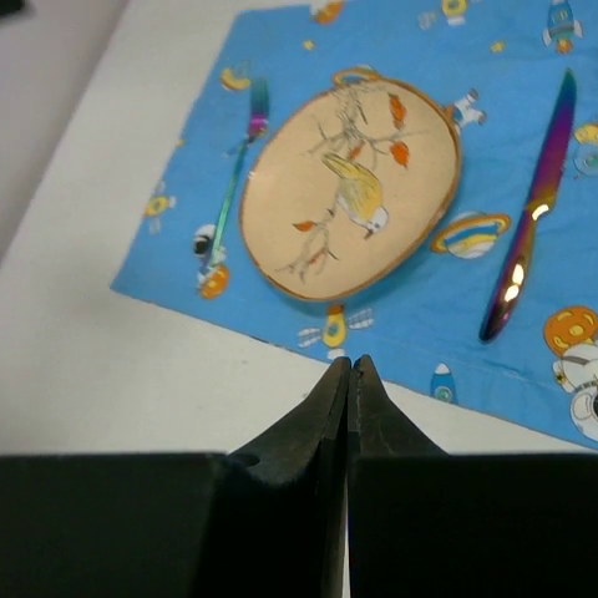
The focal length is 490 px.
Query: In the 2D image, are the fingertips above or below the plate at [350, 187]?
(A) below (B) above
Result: (A) below
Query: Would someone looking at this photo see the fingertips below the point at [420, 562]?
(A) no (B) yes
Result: (A) no
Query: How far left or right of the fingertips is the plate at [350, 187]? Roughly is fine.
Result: 1 cm to the left
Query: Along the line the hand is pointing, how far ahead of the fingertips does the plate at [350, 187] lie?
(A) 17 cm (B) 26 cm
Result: (B) 26 cm
